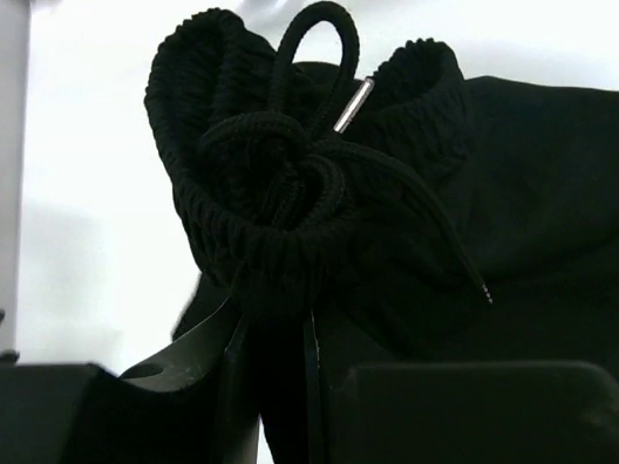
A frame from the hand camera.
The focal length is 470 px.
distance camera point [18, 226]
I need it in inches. The depth is 25.5in.
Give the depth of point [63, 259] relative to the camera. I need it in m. Approximately 0.604m.
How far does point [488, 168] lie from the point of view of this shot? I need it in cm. Roughly 31.8cm from the viewpoint.
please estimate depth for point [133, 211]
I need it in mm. About 560mm.
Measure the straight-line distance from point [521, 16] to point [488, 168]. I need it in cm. About 17.9cm.
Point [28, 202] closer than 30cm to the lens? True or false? False
